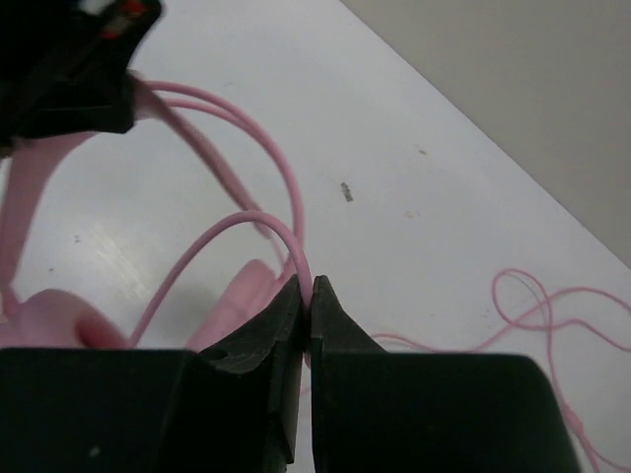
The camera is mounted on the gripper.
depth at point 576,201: 66.2 cm.
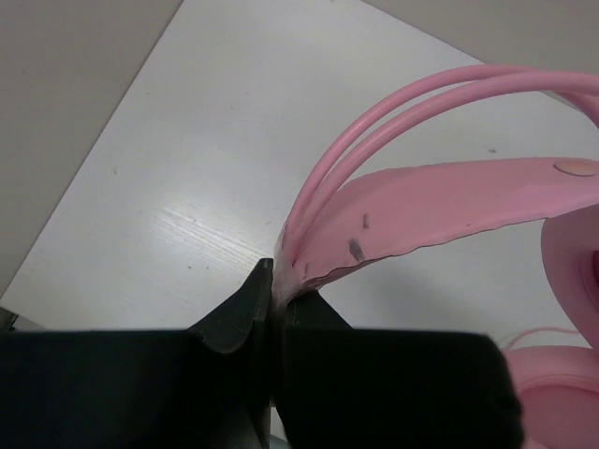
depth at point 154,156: 55.9 cm.
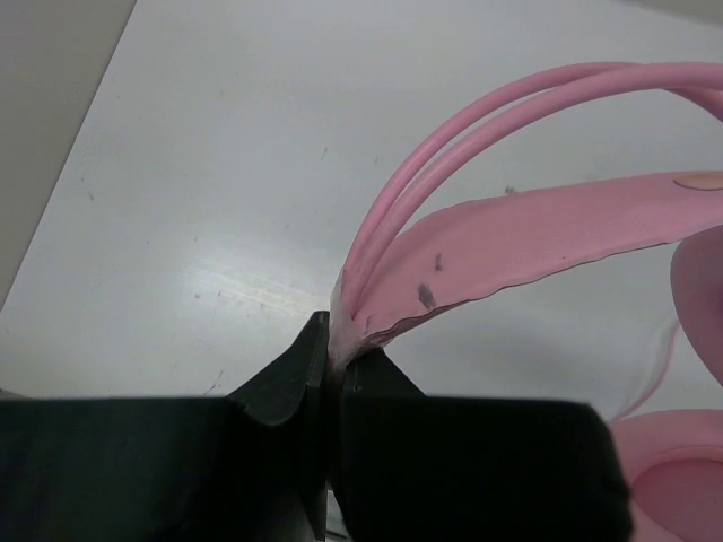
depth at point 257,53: 56.9 cm.
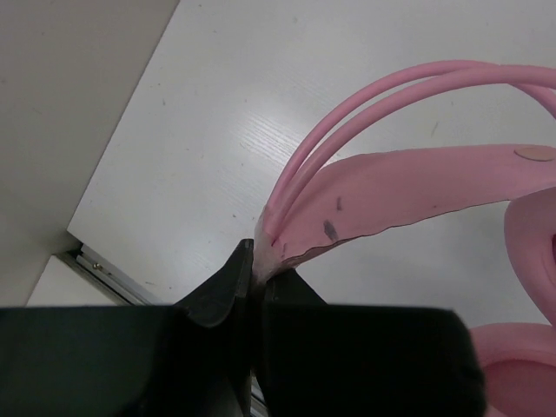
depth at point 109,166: 48.6 cm.
